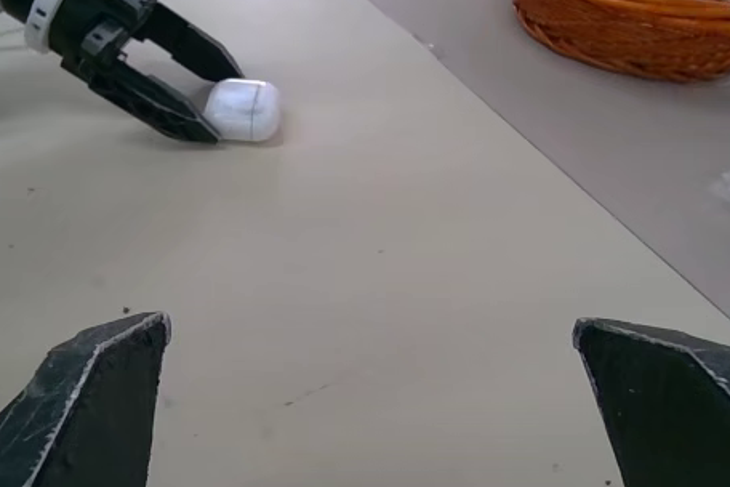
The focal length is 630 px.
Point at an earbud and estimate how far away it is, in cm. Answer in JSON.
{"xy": [244, 108], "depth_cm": 36.7}
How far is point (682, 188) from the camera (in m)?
0.38
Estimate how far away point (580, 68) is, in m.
0.48
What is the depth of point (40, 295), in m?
0.27
